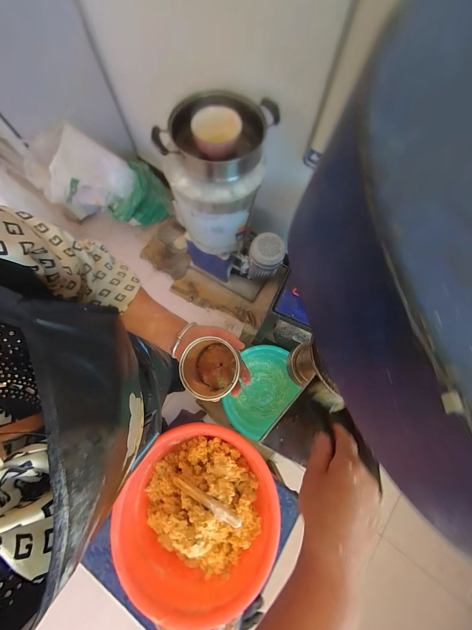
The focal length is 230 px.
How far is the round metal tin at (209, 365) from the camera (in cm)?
34.4
